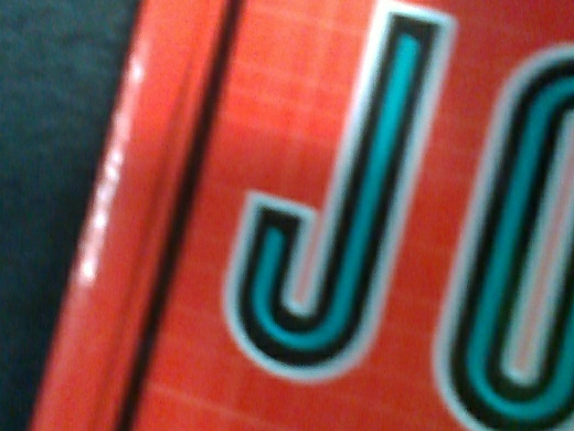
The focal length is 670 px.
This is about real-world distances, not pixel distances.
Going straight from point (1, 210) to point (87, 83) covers 0.015m.
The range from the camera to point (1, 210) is 0.065m.
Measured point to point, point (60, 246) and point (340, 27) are 0.033m apart.
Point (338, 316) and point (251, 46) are 0.023m apart.
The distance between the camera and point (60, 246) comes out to 0.065m.
